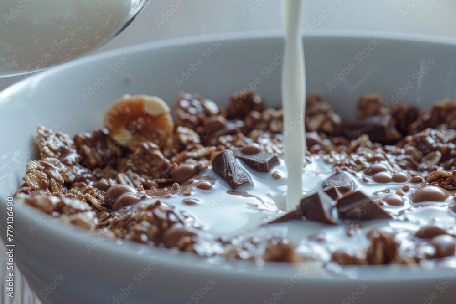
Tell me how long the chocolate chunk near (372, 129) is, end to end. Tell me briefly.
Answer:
About 21 millimeters.
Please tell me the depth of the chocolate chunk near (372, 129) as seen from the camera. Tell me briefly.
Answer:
282 millimeters.
